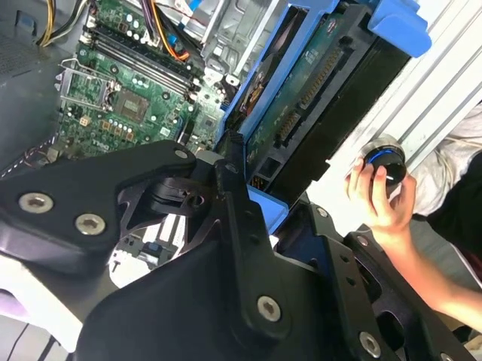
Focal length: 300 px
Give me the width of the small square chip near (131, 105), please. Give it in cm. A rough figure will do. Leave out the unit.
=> 4
